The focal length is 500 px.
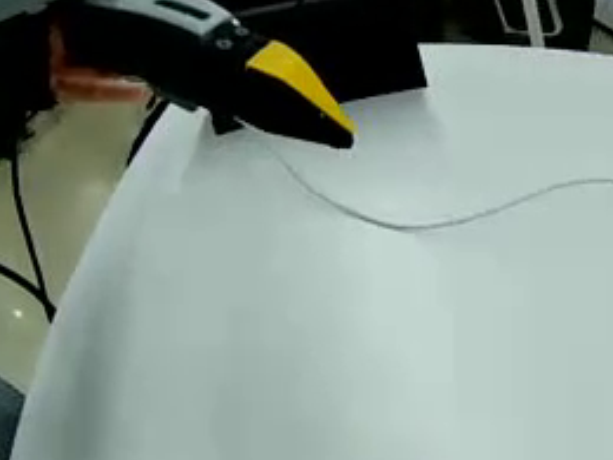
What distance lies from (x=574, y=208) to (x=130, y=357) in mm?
312

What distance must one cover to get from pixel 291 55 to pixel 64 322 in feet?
0.77

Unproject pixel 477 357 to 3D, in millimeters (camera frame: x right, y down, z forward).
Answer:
(85, 64, 233)

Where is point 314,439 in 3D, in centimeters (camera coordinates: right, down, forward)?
(0.1, 9.4, 21.2)

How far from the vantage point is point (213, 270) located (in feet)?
1.04

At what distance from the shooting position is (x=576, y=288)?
0.850ft

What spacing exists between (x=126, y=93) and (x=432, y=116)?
301 millimetres

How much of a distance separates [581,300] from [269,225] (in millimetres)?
209

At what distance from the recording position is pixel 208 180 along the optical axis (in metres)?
0.41

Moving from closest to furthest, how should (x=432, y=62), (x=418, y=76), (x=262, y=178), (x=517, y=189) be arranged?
(x=517, y=189) < (x=262, y=178) < (x=418, y=76) < (x=432, y=62)

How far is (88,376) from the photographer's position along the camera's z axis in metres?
0.27

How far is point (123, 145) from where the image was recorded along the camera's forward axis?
8.096ft

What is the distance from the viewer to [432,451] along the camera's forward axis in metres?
0.20

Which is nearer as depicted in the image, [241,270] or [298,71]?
[298,71]

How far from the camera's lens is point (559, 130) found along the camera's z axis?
419 millimetres

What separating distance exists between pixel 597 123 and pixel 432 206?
9.21 inches

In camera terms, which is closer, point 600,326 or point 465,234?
point 600,326

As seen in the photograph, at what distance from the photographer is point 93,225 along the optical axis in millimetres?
1924

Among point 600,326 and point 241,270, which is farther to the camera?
point 241,270

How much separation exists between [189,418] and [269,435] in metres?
0.04

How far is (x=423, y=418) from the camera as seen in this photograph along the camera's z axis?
0.692 feet

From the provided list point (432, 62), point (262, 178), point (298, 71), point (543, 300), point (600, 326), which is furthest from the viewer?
point (432, 62)

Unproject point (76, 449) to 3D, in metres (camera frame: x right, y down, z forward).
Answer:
(-0.130, 0.104, 0.227)
